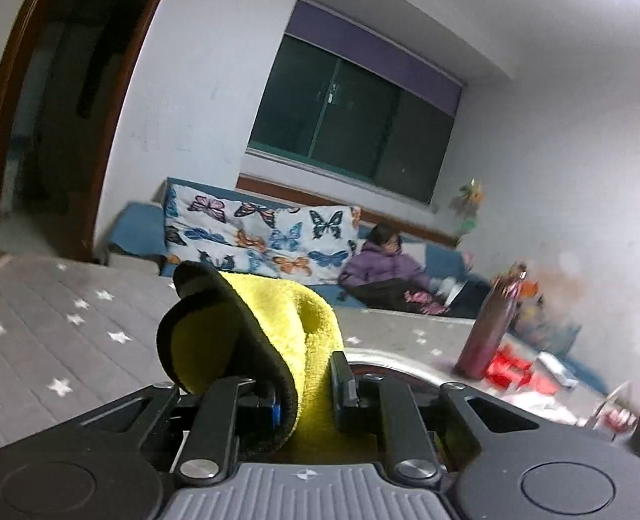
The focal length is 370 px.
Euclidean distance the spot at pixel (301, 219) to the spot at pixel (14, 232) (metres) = 2.23
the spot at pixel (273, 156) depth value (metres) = 2.68
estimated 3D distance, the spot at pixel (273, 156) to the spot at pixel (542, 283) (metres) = 2.16
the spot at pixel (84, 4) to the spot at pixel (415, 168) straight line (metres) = 3.66
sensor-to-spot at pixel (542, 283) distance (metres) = 2.28
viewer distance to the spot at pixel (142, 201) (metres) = 1.91
